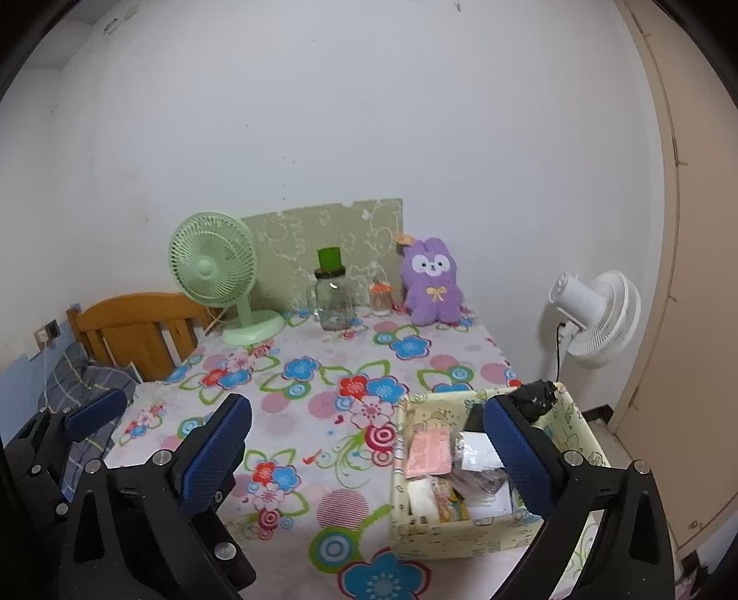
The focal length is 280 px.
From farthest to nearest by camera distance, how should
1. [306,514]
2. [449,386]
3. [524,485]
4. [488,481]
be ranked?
[449,386], [306,514], [488,481], [524,485]

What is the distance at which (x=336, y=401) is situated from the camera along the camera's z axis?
0.443 m

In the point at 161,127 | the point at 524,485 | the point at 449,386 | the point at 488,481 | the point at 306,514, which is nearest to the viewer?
the point at 524,485

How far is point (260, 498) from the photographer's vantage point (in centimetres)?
27.7

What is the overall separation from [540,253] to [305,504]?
0.842 metres

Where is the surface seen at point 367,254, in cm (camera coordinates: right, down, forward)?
(0.3, -16.5, 74.5)

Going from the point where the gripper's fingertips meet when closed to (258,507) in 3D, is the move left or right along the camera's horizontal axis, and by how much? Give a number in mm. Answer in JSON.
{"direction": "left", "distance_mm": 130}

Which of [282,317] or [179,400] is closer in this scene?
[179,400]

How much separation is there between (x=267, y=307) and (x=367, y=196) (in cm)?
42.8

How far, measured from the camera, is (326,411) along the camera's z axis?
42.3 cm

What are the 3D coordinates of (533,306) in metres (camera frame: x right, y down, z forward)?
(0.527, -0.031, 0.787)

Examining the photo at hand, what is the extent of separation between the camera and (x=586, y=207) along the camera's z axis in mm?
643

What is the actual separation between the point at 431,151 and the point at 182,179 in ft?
2.326

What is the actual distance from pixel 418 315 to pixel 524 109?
2.187 ft

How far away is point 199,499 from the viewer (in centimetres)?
6.2

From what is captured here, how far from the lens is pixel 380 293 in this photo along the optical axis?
681 millimetres

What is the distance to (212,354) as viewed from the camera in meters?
0.610

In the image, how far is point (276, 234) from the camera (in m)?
0.723

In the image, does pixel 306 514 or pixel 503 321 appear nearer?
pixel 306 514

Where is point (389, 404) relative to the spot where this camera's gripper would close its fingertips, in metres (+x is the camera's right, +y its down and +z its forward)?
(0.035, 0.099, 0.294)

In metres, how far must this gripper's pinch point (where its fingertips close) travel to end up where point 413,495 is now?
0.139

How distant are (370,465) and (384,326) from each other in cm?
38.6

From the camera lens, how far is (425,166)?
64.1 centimetres

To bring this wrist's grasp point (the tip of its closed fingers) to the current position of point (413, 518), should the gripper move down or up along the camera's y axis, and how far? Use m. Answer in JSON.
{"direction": "down", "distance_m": 0.128}

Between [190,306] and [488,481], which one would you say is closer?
[488,481]

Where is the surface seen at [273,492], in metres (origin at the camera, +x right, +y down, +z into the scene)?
(-0.114, 0.215, 0.286)

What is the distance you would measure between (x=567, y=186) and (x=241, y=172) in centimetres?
93.8
